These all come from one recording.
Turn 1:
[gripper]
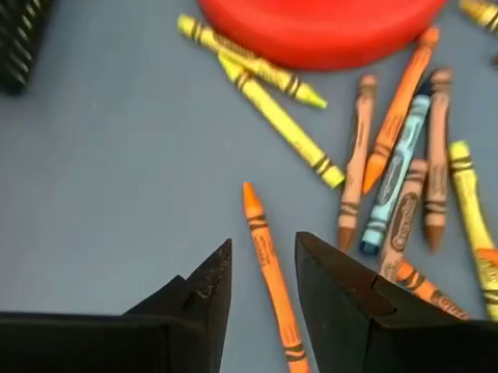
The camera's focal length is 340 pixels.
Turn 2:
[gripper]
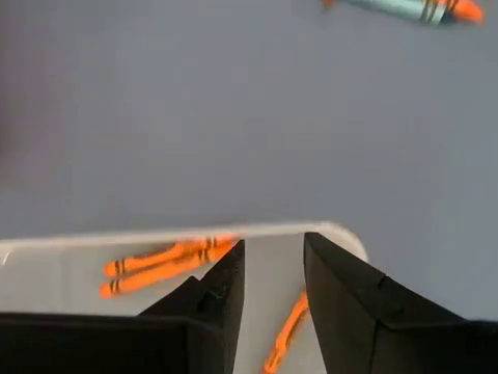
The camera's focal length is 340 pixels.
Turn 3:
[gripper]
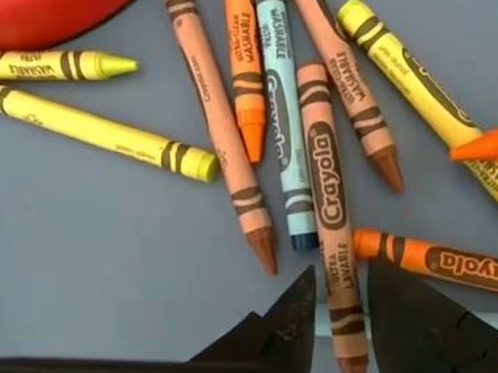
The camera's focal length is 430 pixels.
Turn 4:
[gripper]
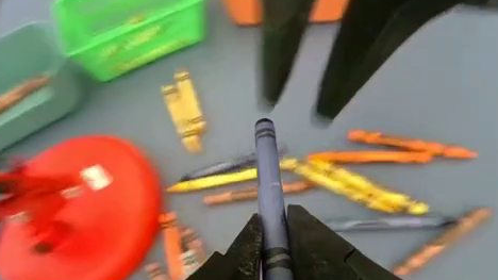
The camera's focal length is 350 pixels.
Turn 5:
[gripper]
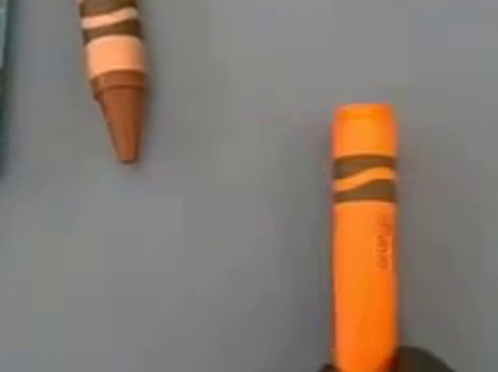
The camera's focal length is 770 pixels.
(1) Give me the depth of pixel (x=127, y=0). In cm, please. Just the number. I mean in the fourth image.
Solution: 41.9
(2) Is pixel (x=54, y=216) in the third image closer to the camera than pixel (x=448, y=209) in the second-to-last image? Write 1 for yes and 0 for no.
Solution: 1
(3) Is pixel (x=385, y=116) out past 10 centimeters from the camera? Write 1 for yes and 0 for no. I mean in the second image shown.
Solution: 1
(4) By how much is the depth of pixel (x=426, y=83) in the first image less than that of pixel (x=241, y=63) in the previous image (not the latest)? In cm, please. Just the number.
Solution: 19.2
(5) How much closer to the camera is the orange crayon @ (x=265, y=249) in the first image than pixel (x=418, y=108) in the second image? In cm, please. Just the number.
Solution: 4.6
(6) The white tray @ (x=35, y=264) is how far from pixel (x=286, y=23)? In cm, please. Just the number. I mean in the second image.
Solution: 21.1
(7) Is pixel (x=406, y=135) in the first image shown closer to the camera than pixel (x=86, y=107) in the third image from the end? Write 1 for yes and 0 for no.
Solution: 0
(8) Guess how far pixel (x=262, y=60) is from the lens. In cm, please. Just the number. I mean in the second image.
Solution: 20.7
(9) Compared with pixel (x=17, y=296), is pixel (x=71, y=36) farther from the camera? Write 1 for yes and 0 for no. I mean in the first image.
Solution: 1
